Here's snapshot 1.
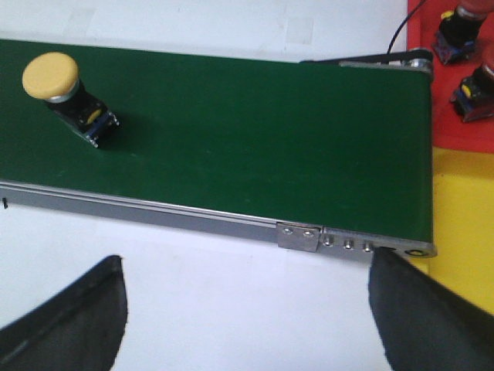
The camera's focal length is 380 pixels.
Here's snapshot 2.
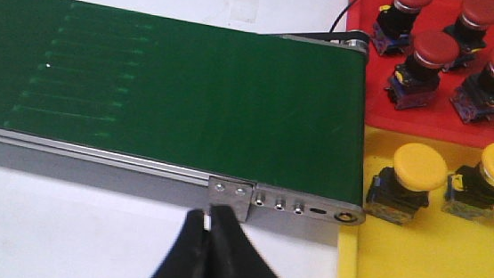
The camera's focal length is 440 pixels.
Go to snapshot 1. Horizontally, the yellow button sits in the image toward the left.
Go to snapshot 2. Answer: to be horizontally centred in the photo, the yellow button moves left.
